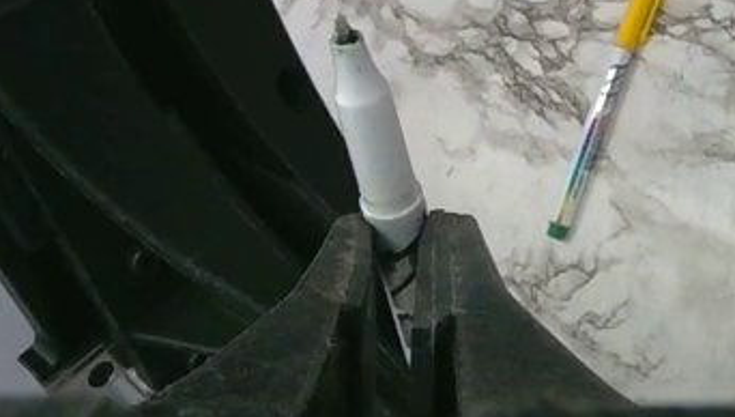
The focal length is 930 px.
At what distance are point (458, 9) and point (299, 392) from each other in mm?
497

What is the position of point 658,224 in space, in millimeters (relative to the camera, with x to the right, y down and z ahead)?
(135, 7, 423)

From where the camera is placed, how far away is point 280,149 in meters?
0.173

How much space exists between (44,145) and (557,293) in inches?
13.50

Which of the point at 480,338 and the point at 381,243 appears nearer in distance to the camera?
the point at 480,338

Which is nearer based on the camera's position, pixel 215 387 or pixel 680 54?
pixel 215 387

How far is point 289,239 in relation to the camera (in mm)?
175

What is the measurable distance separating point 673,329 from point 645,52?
0.445ft

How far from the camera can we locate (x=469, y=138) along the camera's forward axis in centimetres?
52.8

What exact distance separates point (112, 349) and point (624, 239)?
29.0cm

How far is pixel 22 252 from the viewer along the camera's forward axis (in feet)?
0.616

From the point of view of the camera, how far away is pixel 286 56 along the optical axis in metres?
0.177

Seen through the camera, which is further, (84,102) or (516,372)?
(84,102)

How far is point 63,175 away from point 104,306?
0.039 metres

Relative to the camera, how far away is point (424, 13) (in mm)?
580

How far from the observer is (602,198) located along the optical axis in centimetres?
45.0

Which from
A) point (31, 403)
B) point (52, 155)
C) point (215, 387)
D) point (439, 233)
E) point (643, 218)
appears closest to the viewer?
point (31, 403)

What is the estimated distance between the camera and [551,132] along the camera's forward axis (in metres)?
0.484

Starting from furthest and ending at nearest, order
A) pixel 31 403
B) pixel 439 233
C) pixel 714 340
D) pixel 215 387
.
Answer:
pixel 714 340, pixel 439 233, pixel 215 387, pixel 31 403

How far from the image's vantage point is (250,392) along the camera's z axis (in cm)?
8.1

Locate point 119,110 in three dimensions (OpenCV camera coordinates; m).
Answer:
(-0.042, -0.017, 0.161)

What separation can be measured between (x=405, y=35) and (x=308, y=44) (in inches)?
4.10

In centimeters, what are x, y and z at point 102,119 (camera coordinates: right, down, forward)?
(-4.4, -1.5, 15.9)
